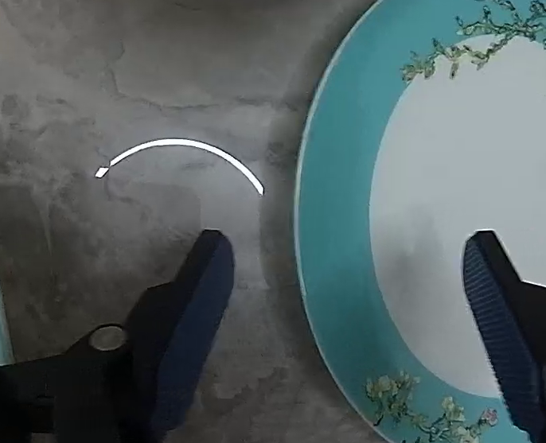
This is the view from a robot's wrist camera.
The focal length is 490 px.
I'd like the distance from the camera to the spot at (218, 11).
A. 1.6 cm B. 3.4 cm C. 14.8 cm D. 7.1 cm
C

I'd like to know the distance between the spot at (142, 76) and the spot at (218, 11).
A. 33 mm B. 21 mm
A

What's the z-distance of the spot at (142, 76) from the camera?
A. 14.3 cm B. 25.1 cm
A

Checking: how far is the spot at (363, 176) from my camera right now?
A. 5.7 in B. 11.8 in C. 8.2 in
A

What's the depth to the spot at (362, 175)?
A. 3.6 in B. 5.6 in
B

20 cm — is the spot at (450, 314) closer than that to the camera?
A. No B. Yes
B

